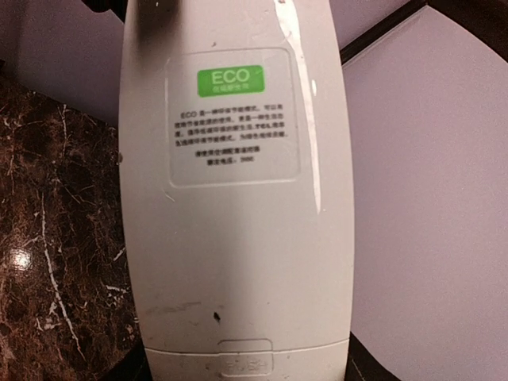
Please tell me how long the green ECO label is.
approximately 15 mm
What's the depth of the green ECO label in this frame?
approximately 57 mm
